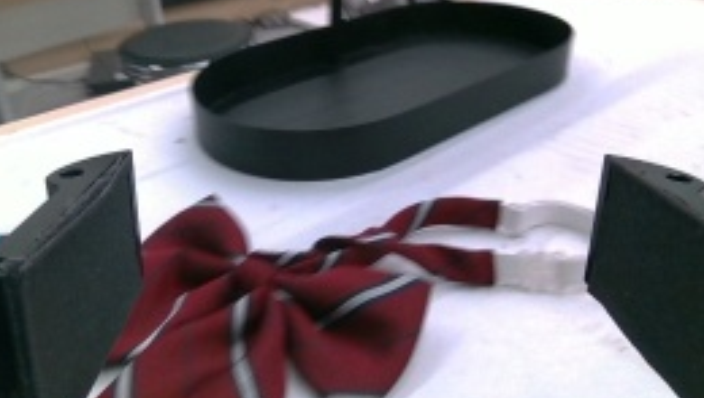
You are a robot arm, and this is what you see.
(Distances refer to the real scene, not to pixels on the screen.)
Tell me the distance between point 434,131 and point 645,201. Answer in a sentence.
The Euclidean distance from point 434,131 to point 645,201 measures 24.6 cm.
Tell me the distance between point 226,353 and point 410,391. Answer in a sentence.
The Euclidean distance from point 226,353 to point 410,391 measures 6.2 cm.
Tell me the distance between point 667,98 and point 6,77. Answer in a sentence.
The Euclidean distance from point 667,98 to point 6,77 measures 244.6 cm.
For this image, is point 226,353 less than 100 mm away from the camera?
No
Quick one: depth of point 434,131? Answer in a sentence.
In this image, the depth of point 434,131 is roughly 33.6 cm.
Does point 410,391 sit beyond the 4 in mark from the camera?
Yes
